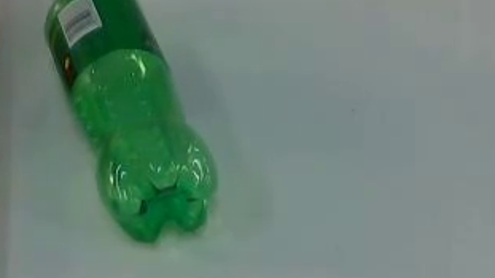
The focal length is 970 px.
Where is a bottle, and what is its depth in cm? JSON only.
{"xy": [155, 164], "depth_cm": 48.6}
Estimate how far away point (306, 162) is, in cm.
55.3
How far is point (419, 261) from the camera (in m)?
0.502
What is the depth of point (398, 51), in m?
0.615
